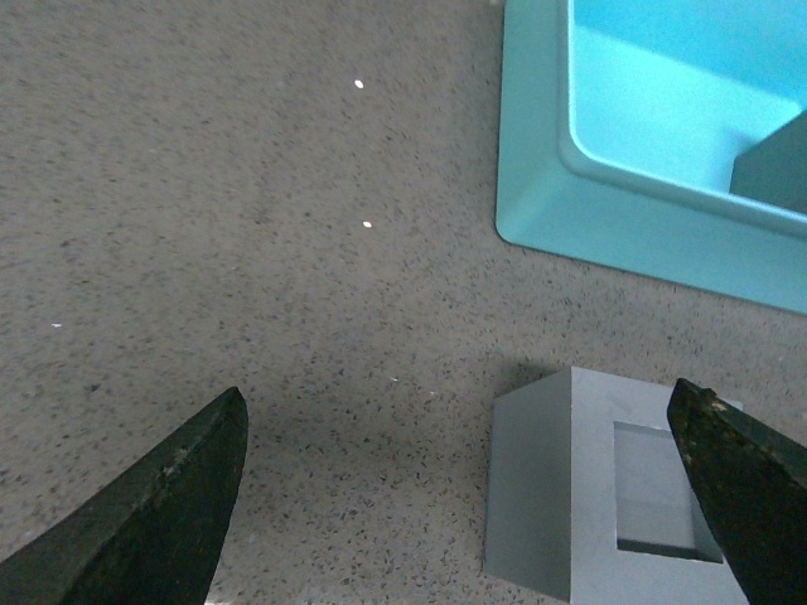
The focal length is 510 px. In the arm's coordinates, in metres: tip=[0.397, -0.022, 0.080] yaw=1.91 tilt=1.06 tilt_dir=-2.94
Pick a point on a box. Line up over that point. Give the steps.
Box: at (595, 522)
Where the gripper would land: (335, 512)
Offset right in the image: about 0.088 m
Offset up in the image: about -0.010 m
Image right, in the arm's axes = (cos(yaw), sin(yaw)) = (cos(1.91), sin(1.91)) = (-0.333, 0.943)
Image up, in the arm's axes = (-sin(yaw), cos(yaw)) = (-0.943, -0.333)
Move = offset right * image right + offset up * image up = 0.088 * (-0.333, 0.943) + (-0.010) * (-0.943, -0.333) = (-0.020, 0.086) m
New position = tip + move = (0.397, -0.022) + (-0.020, 0.086) = (0.377, 0.064) m
Length of the move = sqrt((-0.020)^2 + 0.086^2) = 0.088 m
Lined up already (within 0.02 m)? 0.088 >= 0.02, so no
